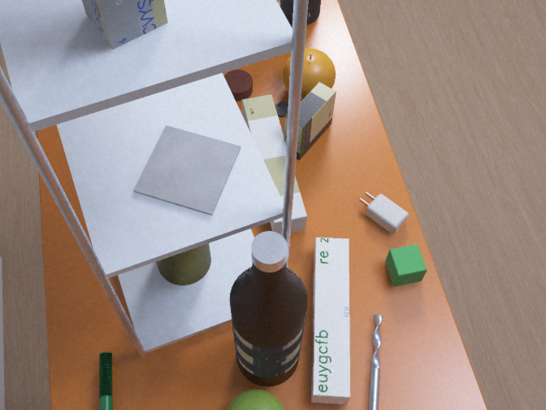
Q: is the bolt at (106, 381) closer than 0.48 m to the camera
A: no
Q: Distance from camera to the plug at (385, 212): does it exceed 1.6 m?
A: no
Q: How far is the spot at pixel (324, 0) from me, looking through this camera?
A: 1.108 m
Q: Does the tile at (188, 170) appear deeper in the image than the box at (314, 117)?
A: no
